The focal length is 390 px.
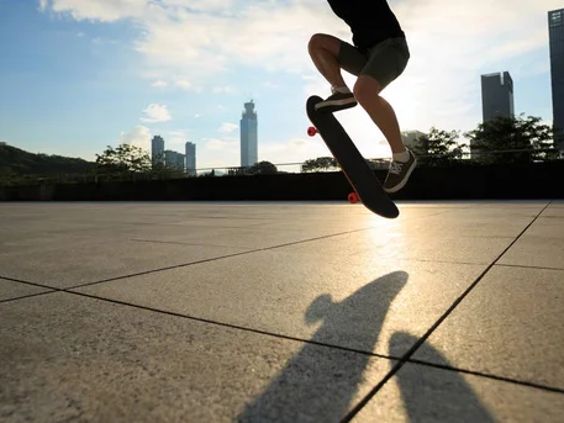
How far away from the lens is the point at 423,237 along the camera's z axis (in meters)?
3.80

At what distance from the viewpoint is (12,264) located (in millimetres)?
2728

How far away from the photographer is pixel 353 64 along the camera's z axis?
145 inches

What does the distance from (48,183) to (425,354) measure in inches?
1347

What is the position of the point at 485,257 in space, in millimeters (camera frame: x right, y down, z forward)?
(1370, 308, 2598)

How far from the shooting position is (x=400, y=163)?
3.84m

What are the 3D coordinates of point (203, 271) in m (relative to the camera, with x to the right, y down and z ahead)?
(-0.48, 0.37, 2.35)

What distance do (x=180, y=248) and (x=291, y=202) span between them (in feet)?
36.7

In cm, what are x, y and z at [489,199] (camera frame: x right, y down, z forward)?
(734, -43, 1367)

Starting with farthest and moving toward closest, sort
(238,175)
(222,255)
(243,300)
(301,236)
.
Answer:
(238,175) → (301,236) → (222,255) → (243,300)

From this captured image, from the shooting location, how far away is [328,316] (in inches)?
57.6

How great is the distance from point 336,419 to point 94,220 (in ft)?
24.2

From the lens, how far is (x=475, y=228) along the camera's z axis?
441 cm

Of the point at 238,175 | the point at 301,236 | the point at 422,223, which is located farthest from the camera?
the point at 238,175

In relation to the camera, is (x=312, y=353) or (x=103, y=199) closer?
(x=312, y=353)

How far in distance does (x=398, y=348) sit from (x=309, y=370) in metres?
0.30

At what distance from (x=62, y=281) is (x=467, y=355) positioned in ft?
6.68

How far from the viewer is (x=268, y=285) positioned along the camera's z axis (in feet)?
6.51

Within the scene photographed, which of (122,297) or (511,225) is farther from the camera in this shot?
(511,225)

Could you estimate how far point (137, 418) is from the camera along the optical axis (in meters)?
0.83

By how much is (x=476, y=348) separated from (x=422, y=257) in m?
1.63

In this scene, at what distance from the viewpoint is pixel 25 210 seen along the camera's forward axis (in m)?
12.2

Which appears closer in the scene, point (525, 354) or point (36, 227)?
point (525, 354)
